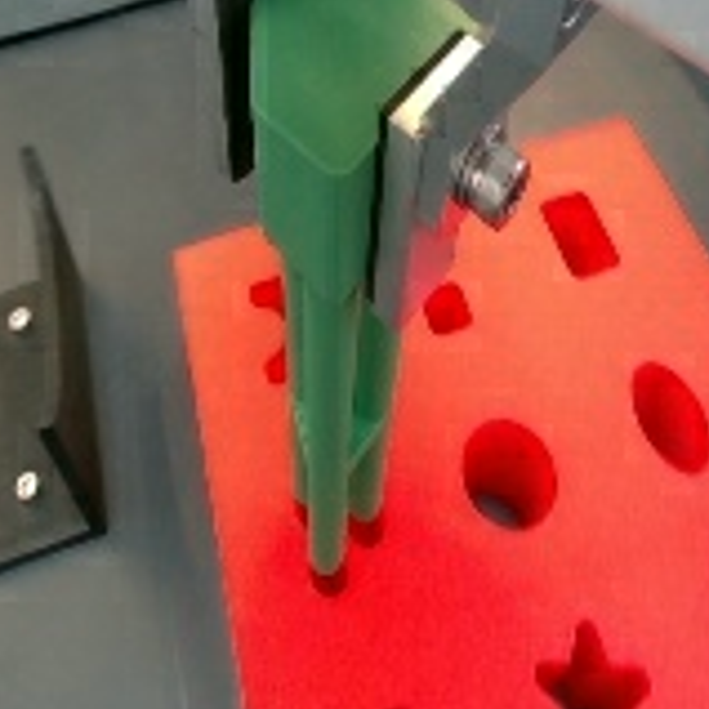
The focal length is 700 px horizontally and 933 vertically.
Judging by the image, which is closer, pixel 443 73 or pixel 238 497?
pixel 443 73

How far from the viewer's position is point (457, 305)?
0.313 metres

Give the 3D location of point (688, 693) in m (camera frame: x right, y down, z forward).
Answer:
(0.109, 0.084, 0.238)

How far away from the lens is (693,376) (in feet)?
0.955

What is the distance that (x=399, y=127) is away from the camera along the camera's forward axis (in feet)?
0.383

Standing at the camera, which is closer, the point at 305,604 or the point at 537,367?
the point at 305,604

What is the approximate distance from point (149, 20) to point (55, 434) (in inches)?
11.39

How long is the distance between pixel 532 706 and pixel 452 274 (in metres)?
0.137

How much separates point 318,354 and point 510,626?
0.435 feet

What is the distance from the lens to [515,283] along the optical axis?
1.015 feet

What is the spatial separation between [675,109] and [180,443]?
325 mm

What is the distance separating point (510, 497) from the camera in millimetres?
305

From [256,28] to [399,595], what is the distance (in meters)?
0.165

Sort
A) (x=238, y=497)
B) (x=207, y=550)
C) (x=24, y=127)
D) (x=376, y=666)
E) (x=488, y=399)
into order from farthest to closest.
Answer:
(x=24, y=127), (x=207, y=550), (x=488, y=399), (x=238, y=497), (x=376, y=666)

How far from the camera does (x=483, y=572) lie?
0.253 m

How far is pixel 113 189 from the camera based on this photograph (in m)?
0.397

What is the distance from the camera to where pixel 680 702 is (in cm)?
23.7

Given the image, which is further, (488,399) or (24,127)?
(24,127)

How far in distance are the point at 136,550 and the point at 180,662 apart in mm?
44

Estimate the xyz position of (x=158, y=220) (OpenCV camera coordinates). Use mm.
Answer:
(-112, -57, 387)

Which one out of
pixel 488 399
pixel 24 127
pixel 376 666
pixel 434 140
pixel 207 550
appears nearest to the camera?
pixel 434 140

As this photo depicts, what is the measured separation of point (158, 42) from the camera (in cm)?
45.4

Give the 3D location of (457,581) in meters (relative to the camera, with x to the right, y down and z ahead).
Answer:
(0.036, 0.061, 0.252)
